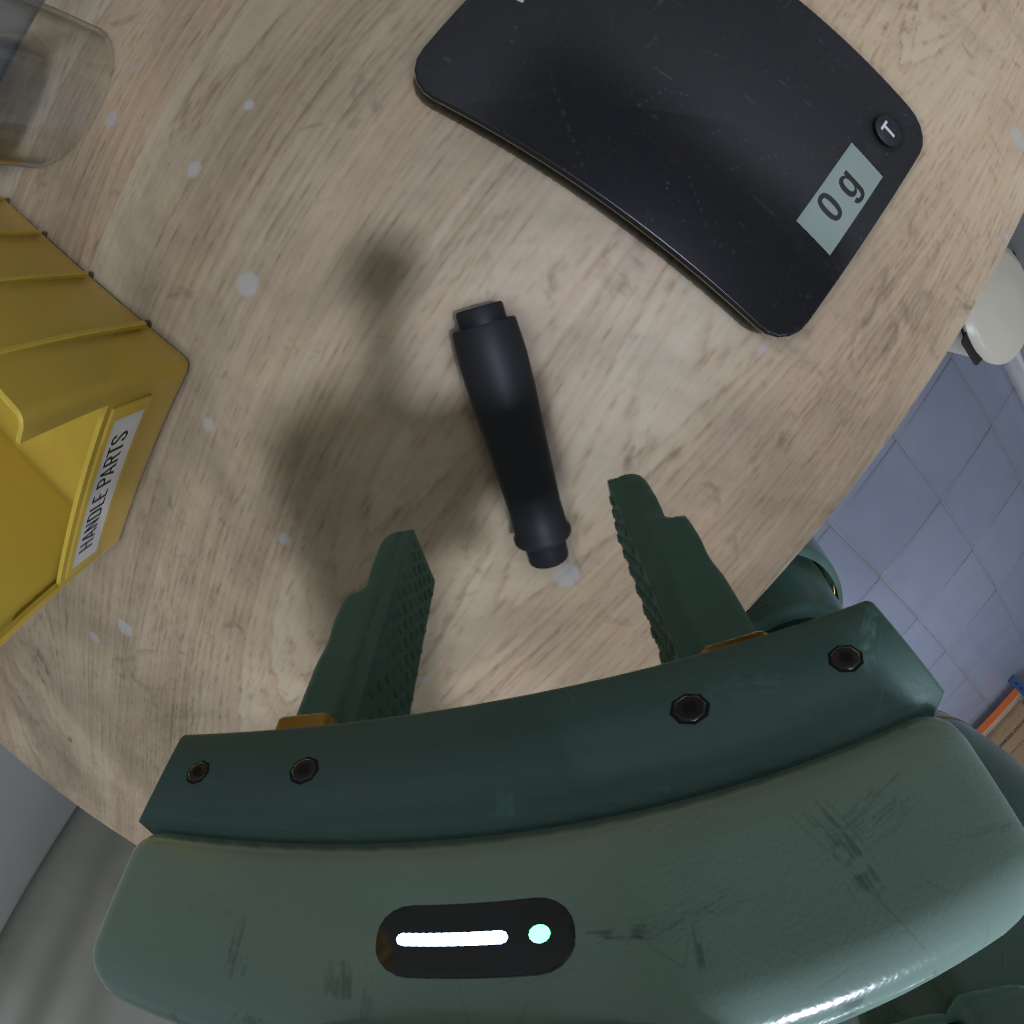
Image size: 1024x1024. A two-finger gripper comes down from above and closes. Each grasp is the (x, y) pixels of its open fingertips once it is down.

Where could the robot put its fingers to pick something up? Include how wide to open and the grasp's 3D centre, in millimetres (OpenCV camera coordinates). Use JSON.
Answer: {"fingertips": [[465, 449], [568, 423]], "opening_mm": 51, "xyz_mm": [2, -36, 247]}

